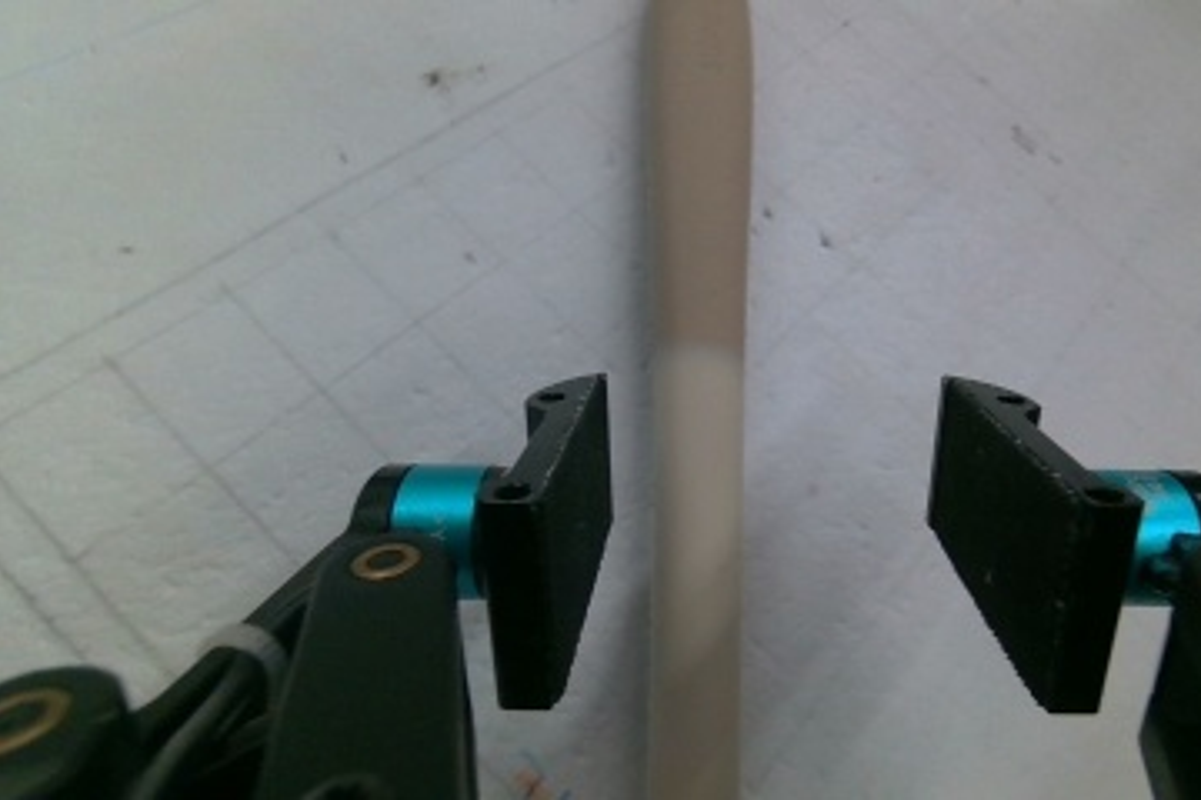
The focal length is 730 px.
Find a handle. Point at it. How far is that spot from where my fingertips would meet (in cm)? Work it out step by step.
Where the fingertips would meet: pixel (766, 447), depth ≈ 11.4 cm
Handle: pixel (698, 251), depth ≈ 13.2 cm
Forward = object depth - fingertip depth = 13.2 - 11.4 = 1.8 cm
Right of the fingertips ≈ -1.1 cm
Down from the fingertips ≈ -3.4 cm
Distance = sqrt(forward^2 + right^2 + down^2) = sqrt(1.8^2 + (-1.1)^2 + (-3.4)^2) = 4.0 cm
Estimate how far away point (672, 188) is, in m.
0.139
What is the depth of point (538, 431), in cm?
8.5
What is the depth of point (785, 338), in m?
0.149
